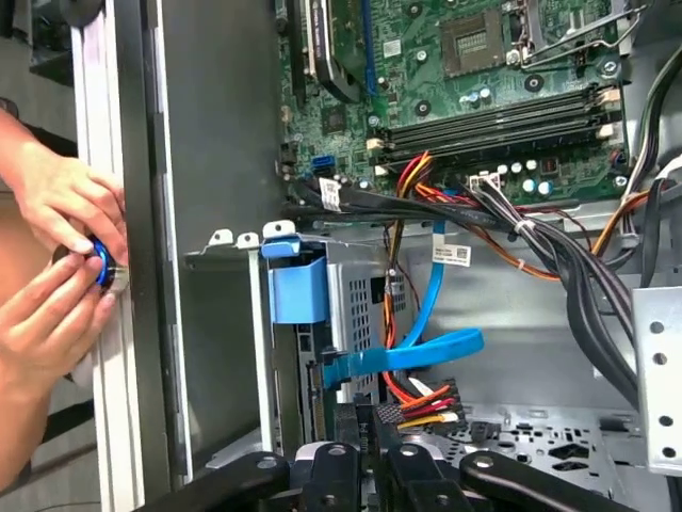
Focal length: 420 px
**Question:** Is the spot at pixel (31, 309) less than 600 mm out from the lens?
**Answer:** yes

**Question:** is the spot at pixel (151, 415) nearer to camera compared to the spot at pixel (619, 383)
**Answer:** no

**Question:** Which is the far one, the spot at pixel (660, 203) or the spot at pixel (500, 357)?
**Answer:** the spot at pixel (500, 357)

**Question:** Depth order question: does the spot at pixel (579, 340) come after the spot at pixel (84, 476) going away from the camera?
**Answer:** no

